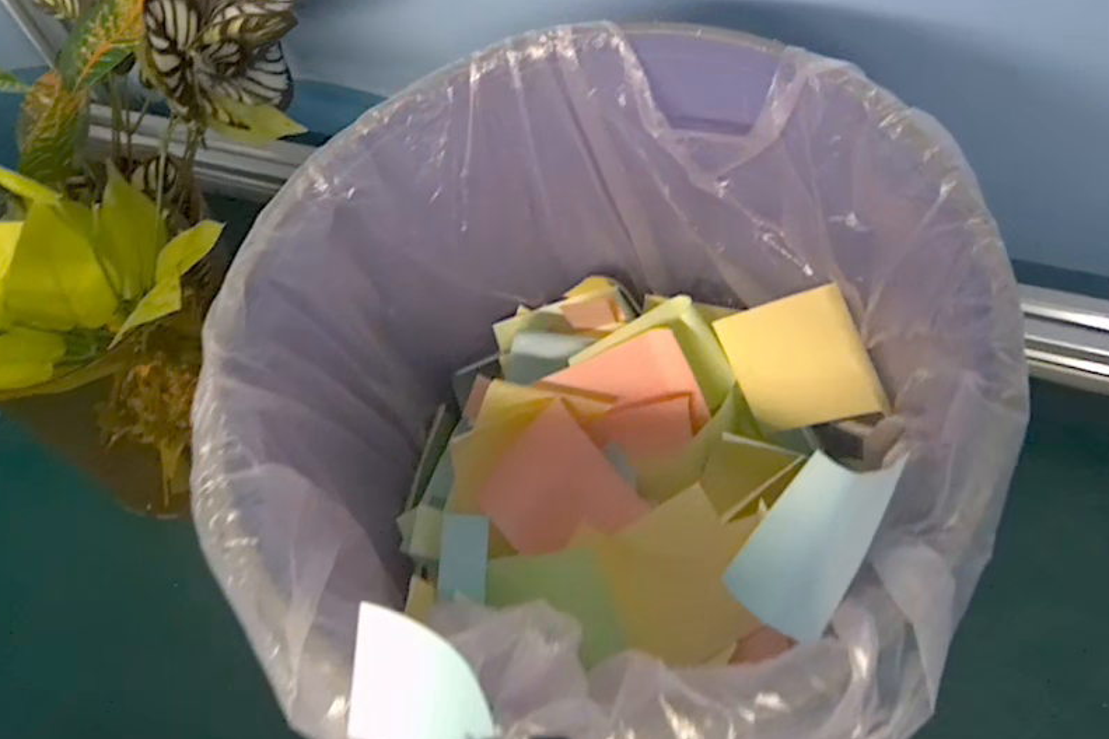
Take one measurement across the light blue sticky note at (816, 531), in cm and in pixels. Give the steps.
True size: about 5.1 cm
Endpoints: (763, 620), (854, 470)
Size in pixels = sqrt((854 - 763)^2 + (620 - 470)^2) = 175 px
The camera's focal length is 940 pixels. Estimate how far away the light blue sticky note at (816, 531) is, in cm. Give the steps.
Distance = focal length * true size / size in pixels = 940 * 5.1 / 175 = 27.4 cm
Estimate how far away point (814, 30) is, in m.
0.442
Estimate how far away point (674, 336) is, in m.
0.407
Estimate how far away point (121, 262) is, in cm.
49.0
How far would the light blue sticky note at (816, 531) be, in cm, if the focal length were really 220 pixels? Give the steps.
Distance = focal length * true size / size in pixels = 220 * 5.1 / 175 = 6.4 cm
